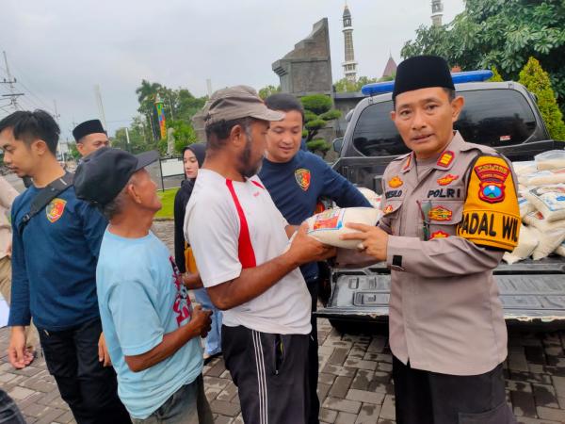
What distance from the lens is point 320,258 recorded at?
1.47 metres

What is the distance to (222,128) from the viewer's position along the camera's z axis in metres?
1.47

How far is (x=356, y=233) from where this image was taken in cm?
136

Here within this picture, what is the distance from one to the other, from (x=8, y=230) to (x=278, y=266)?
349 centimetres

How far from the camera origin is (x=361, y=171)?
383cm

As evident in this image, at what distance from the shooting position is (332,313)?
2254 millimetres

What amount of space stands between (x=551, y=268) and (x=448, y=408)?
1342 mm

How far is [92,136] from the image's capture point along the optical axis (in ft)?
12.3

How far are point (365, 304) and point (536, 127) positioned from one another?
274 cm

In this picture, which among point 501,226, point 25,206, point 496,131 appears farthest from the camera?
point 496,131

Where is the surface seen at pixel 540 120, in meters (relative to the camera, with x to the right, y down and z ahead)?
(2.47, -0.88, 3.70)

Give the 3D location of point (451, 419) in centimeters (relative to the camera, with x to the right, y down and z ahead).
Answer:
(64, 78, 146)

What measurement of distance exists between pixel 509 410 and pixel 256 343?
1.01m

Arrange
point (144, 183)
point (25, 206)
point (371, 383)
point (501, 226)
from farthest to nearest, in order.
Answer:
1. point (371, 383)
2. point (25, 206)
3. point (144, 183)
4. point (501, 226)

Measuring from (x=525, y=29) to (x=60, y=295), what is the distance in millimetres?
11080

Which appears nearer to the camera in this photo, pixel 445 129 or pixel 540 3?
pixel 445 129

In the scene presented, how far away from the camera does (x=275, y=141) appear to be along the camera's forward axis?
2170 mm

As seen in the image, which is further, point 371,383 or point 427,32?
point 427,32

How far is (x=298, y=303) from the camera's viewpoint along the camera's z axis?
1598mm

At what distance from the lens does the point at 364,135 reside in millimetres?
3932

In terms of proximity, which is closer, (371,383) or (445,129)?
(445,129)

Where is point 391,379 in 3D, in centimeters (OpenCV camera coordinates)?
(82, 125, 291)

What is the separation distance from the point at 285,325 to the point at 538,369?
2.38 m
